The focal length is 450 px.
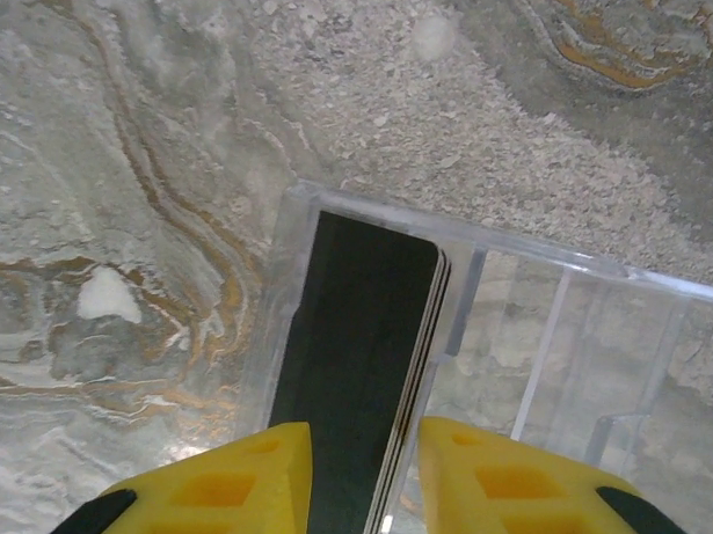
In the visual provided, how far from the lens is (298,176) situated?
0.444 feet

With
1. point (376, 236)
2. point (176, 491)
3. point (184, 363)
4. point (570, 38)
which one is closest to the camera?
point (176, 491)

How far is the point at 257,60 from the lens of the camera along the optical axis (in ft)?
0.436

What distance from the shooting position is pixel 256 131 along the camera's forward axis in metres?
0.135

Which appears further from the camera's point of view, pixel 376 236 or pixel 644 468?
pixel 644 468

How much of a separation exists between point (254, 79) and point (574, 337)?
12.1 centimetres

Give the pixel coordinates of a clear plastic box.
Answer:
[546,339]

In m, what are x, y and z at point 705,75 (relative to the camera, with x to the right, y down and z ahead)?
(0.094, -0.052, 0.121)

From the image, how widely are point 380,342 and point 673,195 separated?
9.3cm

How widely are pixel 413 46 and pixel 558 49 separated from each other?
0.040 meters

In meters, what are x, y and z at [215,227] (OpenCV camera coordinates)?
(-0.043, -0.012, 0.140)

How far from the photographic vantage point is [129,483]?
68 millimetres

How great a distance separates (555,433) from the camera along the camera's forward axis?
0.135 metres

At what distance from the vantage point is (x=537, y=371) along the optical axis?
13.4 centimetres

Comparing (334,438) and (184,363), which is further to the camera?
(184,363)

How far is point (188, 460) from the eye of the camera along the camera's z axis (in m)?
0.074

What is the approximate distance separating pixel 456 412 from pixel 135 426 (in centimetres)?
10.5

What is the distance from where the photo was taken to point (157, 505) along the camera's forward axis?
6.1 centimetres
